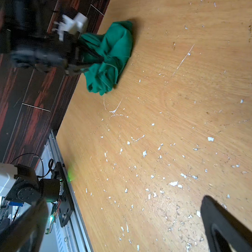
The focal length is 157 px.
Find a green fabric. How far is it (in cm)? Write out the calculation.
Location: (112, 52)
Edges: (107, 30), (110, 90)
Size in pixels = √((110 - 107)² + (90 - 30)²) = 60 px
Real size ≈ 15.7 cm
Distance = focal length · real size / size in pixels = 157 · 15.7 / 60 = 41.1 cm
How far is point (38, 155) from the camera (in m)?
0.75
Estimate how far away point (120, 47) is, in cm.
38.5
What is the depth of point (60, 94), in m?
0.69
